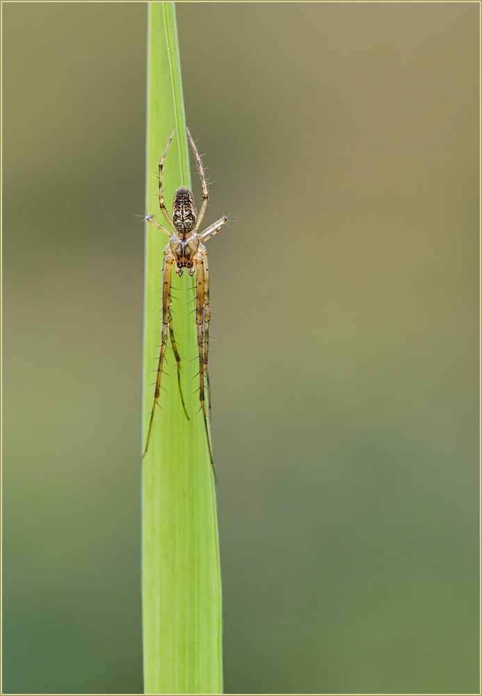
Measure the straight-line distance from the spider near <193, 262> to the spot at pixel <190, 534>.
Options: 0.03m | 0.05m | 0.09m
0.03m
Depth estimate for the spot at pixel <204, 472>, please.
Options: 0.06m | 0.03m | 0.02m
0.06m
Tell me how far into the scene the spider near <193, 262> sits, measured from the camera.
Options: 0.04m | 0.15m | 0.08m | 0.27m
0.08m
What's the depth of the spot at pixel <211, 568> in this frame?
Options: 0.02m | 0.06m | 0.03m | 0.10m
0.06m
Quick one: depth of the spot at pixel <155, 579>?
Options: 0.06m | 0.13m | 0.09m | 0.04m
0.06m
